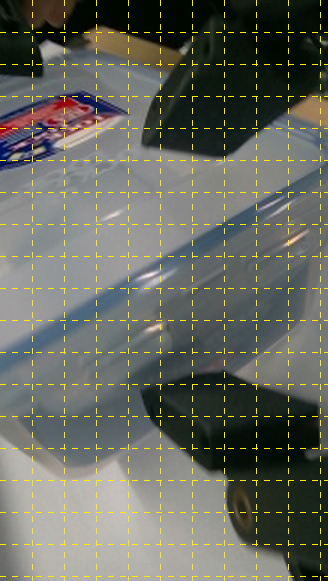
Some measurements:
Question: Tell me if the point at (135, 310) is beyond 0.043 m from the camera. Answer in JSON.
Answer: {"value": true}

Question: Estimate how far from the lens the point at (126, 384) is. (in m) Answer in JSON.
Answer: {"value_m": 0.096}

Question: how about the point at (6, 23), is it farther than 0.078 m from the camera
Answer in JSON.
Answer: {"value": true}

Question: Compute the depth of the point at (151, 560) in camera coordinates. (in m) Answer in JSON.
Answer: {"value_m": 0.128}

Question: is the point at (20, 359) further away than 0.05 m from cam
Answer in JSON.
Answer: {"value": true}

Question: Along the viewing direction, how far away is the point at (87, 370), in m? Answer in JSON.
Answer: {"value_m": 0.085}

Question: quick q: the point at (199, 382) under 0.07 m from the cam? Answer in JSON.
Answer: {"value": false}

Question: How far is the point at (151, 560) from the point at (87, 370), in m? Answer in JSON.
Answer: {"value_m": 0.086}

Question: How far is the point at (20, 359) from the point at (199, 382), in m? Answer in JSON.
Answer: {"value_m": 0.042}

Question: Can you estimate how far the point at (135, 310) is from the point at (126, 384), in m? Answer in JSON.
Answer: {"value_m": 0.023}

